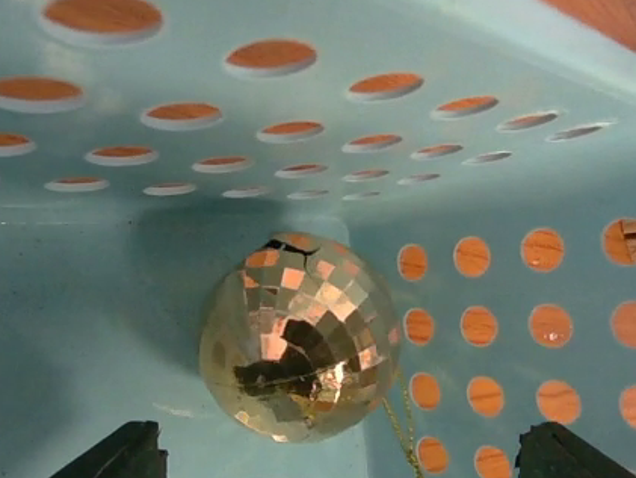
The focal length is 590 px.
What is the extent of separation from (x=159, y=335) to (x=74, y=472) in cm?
4.0

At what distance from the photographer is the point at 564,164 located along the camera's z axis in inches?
4.19

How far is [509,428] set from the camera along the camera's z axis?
12.2 cm

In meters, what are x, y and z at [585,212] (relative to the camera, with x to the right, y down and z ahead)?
(0.050, -0.005, 0.109)

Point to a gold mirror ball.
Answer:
(298, 336)

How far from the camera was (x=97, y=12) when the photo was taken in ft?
0.143

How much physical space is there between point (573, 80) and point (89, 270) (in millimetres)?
84

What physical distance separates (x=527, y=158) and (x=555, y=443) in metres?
0.049

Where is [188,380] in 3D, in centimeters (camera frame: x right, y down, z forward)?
(-2.6, 2.8, 11.8)

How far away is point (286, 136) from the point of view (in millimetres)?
79

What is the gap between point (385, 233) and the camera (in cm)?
14.4

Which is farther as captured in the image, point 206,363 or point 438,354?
point 438,354

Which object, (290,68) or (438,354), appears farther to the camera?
(438,354)

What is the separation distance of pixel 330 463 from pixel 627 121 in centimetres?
9.8

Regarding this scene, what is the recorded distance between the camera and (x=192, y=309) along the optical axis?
12.0cm

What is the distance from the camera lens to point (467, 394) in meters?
0.128

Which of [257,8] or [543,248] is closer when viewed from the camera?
[257,8]

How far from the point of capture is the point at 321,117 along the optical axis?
0.237 feet
